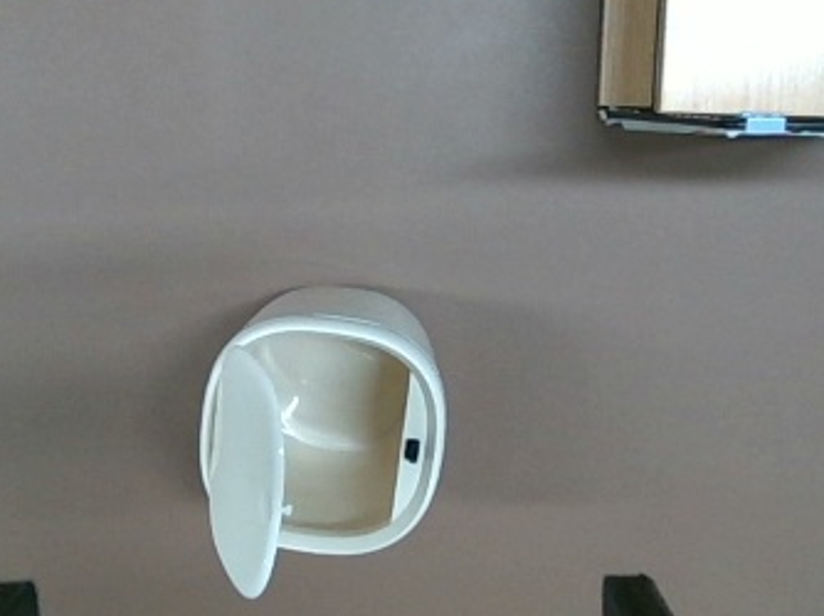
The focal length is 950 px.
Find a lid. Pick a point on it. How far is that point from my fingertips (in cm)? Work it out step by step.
Where the fingertips would meet: at (331, 569), depth ≈ 15.5 cm
Lid: at (250, 449), depth ≈ 51.0 cm
Ahead = object depth - fingertip depth = 51.0 - 15.5 = 35.5 cm
Right of the fingertips ≈ -6.6 cm
Down from the fingertips ≈ 5.7 cm
Total distance = √(ahead² + right² + down²) = √(35.5² + (-6.6)² + 5.7²) = 36.6 cm
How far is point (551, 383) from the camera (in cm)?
65.2
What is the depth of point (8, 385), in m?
0.660
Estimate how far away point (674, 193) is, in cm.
63.1
